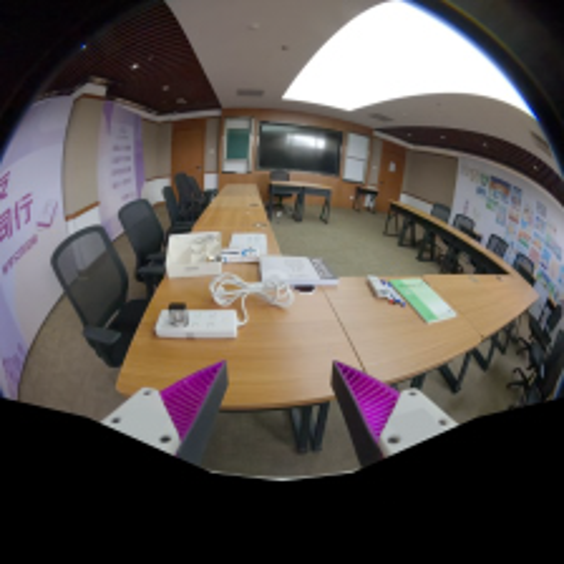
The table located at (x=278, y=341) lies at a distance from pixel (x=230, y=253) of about 0.5 metres.
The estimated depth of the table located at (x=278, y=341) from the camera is 0.5 metres.
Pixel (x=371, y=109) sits 3.1 metres from the camera.
